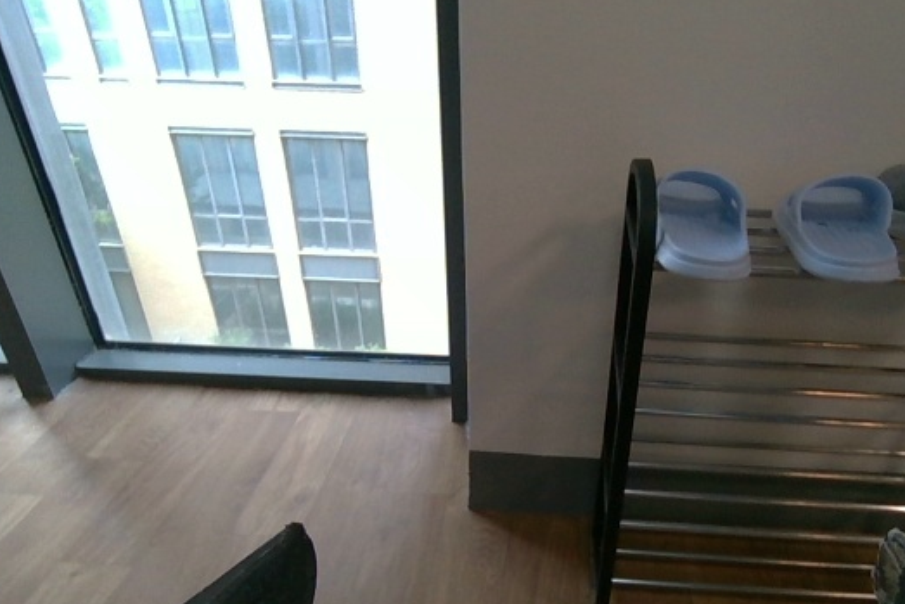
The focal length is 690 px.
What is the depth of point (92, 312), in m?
1.434
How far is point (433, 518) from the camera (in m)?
1.030
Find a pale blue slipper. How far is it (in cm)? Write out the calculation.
Position in the image: (833, 222)
Edges: (783, 236), (888, 225)
Apparent size = sqrt((888 - 783)**2 + (236 - 225)**2) = 106 px
True size ~ 9.6 cm
Distance from the camera = focal length * true size / apparent size = 690 * 9.6 / 106 = 62.5 cm
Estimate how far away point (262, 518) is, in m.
1.019
